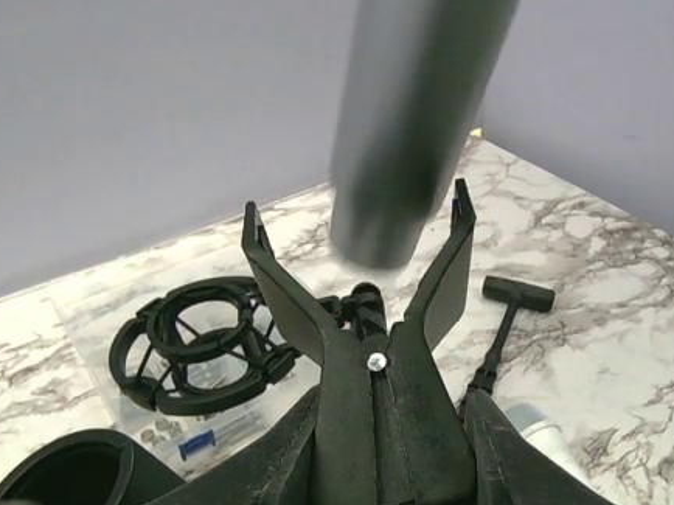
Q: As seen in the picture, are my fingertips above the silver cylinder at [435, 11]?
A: No.
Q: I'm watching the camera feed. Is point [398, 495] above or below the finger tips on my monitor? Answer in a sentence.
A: In the image, point [398, 495] is below the finger tips.
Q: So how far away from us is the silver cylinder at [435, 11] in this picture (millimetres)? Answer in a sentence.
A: Seen from the camera, the silver cylinder lies at a depth of 109 millimetres.
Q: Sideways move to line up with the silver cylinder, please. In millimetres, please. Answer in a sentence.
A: The sideways correction needed to align the end effector with the silver cylinder is 8 millimetres right.
